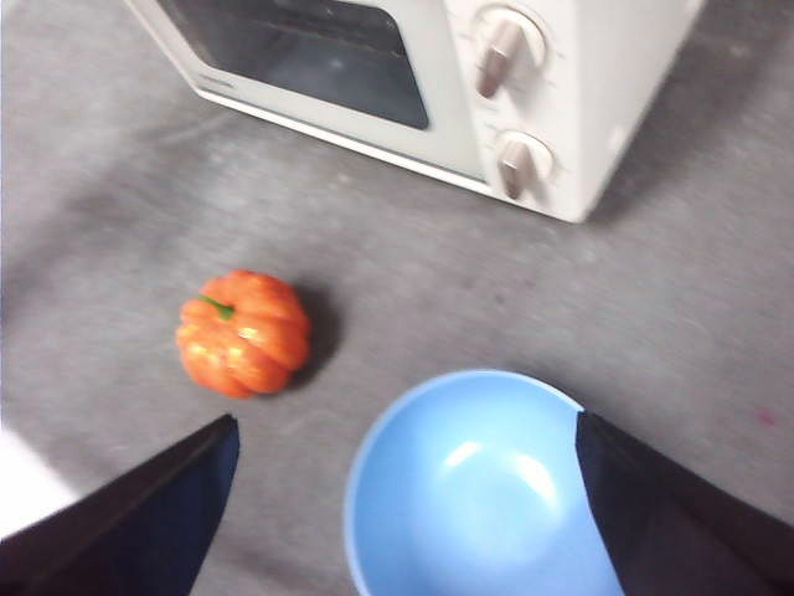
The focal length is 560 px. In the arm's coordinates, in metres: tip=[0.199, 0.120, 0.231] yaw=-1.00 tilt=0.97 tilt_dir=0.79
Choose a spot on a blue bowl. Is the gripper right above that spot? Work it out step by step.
Blue bowl: at (467, 497)
Where the gripper would land: (523, 560)
Offset right in the image ~ -0.026 m
Offset up in the image ~ 0.031 m
Image right, in the arm's axes = (cos(yaw), sin(yaw)) = (cos(-1.00), sin(-1.00)) = (0.540, -0.841)
Image up, in the arm's axes = (-sin(yaw), cos(yaw)) = (0.841, 0.540)
Move = offset right * image right + offset up * image up = -0.026 * (0.540, -0.841) + 0.031 * (0.841, 0.540) = (0.012, 0.039) m
Goal = tip + move = (0.199, 0.120) + (0.012, 0.039) = (0.211, 0.159) m
Distance to move = sqrt(0.012**2 + 0.039**2) = 0.041 m
Lined up (within 0.02 m)? 0.041 >= 0.02, so no
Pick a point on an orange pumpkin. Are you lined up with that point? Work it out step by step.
Orange pumpkin: at (243, 332)
Where the gripper would land: (523, 560)
Offset right in the image ~ -0.150 m
Offset up in the image ~ 0.125 m
Image right, in the arm's axes = (cos(yaw), sin(yaw)) = (cos(-1.00), sin(-1.00)) = (0.540, -0.841)
Image up, in the arm's axes = (-sin(yaw), cos(yaw)) = (0.841, 0.540)
Move = offset right * image right + offset up * image up = -0.150 * (0.540, -0.841) + 0.125 * (0.841, 0.540) = (0.024, 0.194) m
Goal = tip + move = (0.199, 0.120) + (0.024, 0.194) = (0.223, 0.314) m
Distance to move = sqrt(0.024**2 + 0.194**2) = 0.195 m
Lined up (within 0.02 m)? 0.195 >= 0.02, so no
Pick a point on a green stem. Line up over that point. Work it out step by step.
Green stem: at (225, 311)
Where the gripper would land: (523, 560)
Offset right in the image ~ -0.162 m
Offset up in the image ~ 0.138 m
Image right, in the arm's axes = (cos(yaw), sin(yaw)) = (cos(-1.00), sin(-1.00)) = (0.540, -0.841)
Image up, in the arm's axes = (-sin(yaw), cos(yaw)) = (0.841, 0.540)
Move = offset right * image right + offset up * image up = -0.162 * (0.540, -0.841) + 0.138 * (0.841, 0.540) = (0.029, 0.211) m
Goal = tip + move = (0.199, 0.120) + (0.029, 0.211) = (0.228, 0.331) m
Distance to move = sqrt(0.029**2 + 0.211**2) = 0.213 m
Lined up before the move (within 0.02 m)? 0.213 >= 0.02, so no
